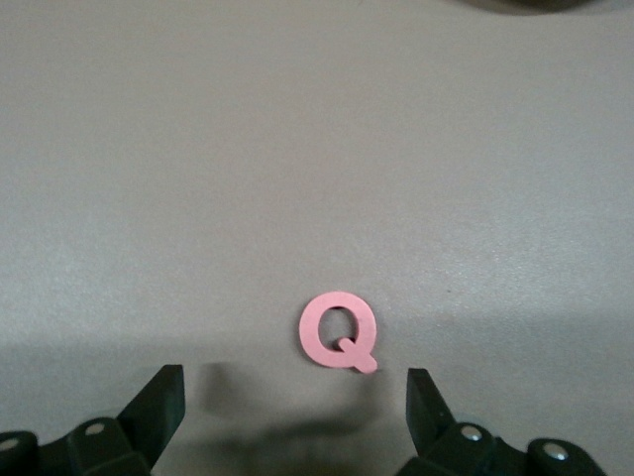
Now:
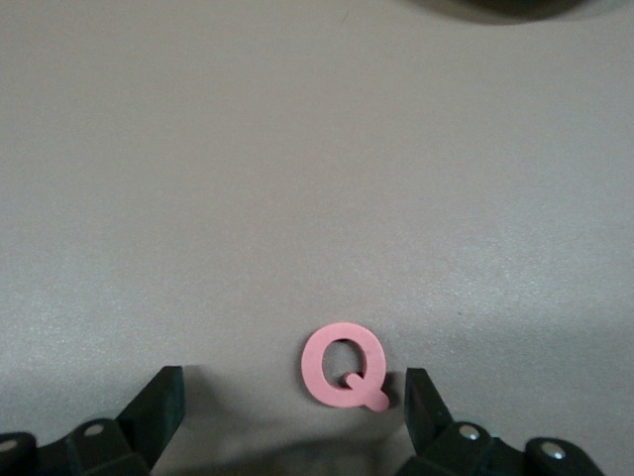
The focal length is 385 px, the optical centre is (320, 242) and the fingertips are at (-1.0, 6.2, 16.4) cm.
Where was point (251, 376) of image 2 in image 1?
[253, 334]
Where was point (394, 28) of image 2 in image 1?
[410, 12]
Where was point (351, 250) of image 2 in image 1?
[352, 226]
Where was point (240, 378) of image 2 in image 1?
[243, 335]
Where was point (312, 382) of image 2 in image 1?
[308, 344]
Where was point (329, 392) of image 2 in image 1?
[323, 353]
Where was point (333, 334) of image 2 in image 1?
[329, 302]
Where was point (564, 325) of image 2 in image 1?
[545, 309]
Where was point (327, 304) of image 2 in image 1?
[326, 274]
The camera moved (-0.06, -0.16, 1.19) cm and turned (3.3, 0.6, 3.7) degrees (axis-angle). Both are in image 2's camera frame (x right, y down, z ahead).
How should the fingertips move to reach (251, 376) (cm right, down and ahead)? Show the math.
In image 1: (253, 334)
Lens distortion: small
With the camera's turn undone = (253, 334) rotated by (-3.3, -0.6, -3.7) degrees = (255, 362)
Disparity in y = 362 - 376 = -14 px
Pixels from centre = 362 - 242 = 120 px
Depth = (focal length * move down - pixels from centre * move ahead) / disparity = (385 * (-0.16) - 120 * 1.19) / (-14) = (-61.6 - 142.8) / (-14) = -204.4 / (-14) = 14.6 cm
Right of the camera = (x - centre x) * depth / focal length = (251 - 320) * 14.6 / 385 = -2.6 cm
Down from the camera = (y - centre y) * depth / focal length = (376 - 242) * 14.6 / 385 = 5.1 cm
From the fingertips = (right, down, depth) - fingertips = (-2.6, 5.1, 14.6) - (-1.0, 6.2, 16.4) = (-1.6, -1.1, -1.8) cm
Between the fingers? maybe
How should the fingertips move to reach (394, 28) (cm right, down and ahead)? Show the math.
In image 1: (410, 12)
Lens distortion: small, but the point shifts too little to triangulate reliably
Depth by eye ~ 20.1 cm
Right of the camera = (x - centre x) * depth / focal length = (394 - 320) * 20.1 / 385 = 3.9 cm
Down from the camera = (y - centre y) * depth / focal length = (28 - 242) * 20.1 / 385 = -11.2 cm
From the fingertips = (right, down, depth) - fingertips = (3.9, -11.2, 20.1) - (-1.0, 6.2, 16.4) = (4.9, -17.4, 3.7) cm
Between the fingers? no
